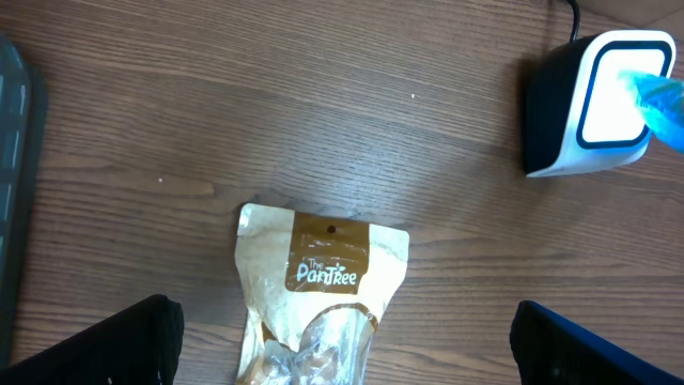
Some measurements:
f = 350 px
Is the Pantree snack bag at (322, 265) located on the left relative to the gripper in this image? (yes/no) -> yes
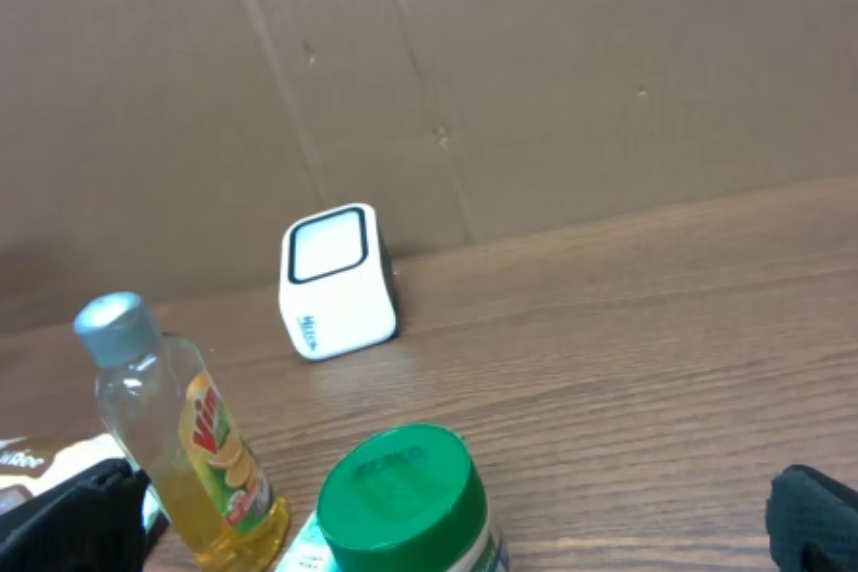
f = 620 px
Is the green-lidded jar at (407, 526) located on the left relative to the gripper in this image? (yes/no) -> yes
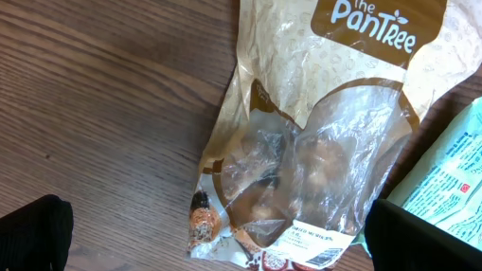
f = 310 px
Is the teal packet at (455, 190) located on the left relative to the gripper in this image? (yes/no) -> no
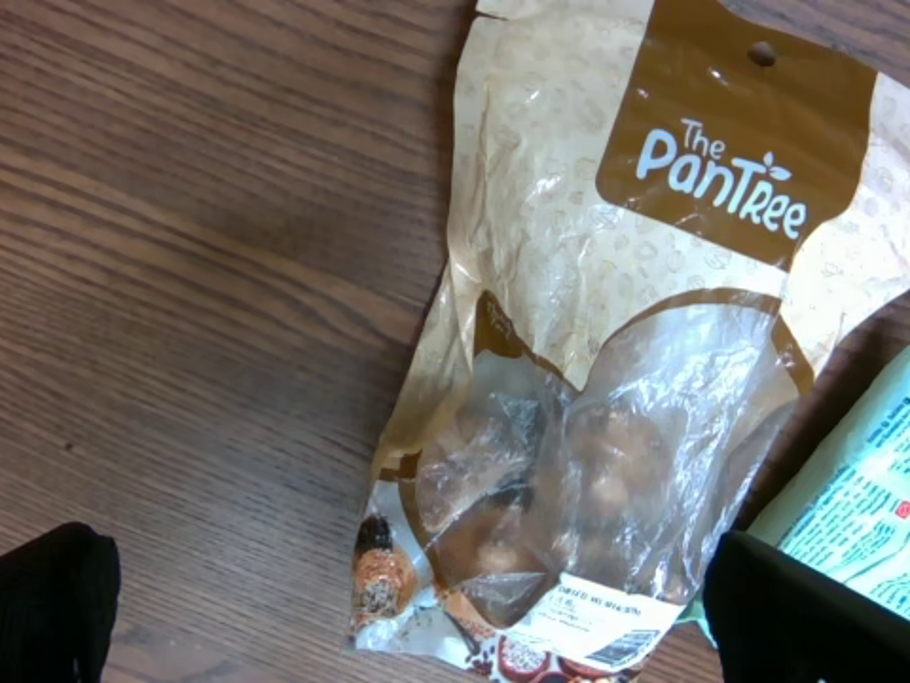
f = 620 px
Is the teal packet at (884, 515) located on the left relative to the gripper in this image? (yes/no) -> no
